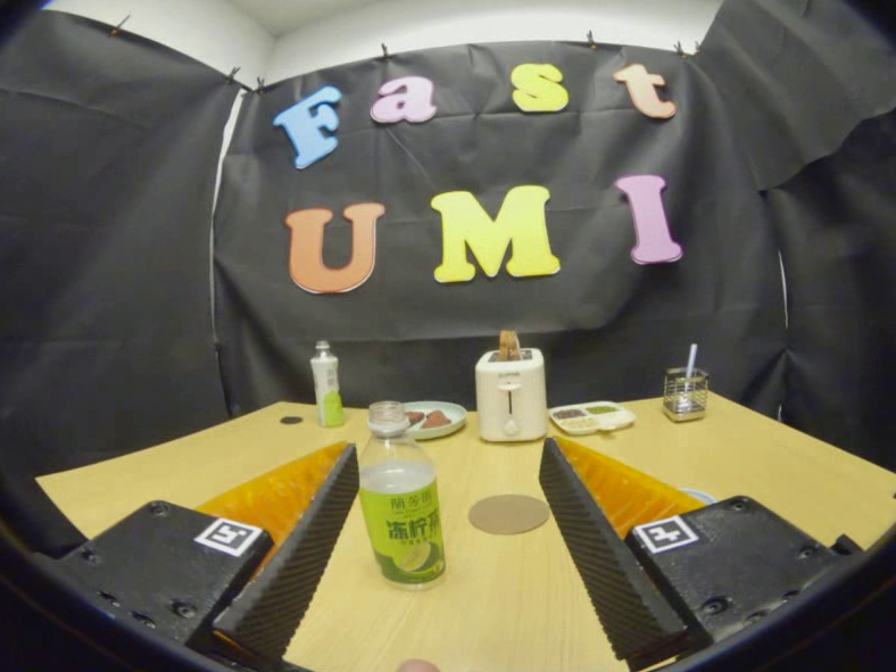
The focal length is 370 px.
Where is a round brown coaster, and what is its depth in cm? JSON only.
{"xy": [511, 512], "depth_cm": 34.7}
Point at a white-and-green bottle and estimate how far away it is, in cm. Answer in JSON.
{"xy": [399, 475], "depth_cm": 21.4}
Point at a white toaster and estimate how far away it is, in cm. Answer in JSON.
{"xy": [511, 379], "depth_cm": 60.0}
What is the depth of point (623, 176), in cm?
91.2
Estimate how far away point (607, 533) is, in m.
0.070
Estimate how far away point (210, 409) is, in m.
0.876
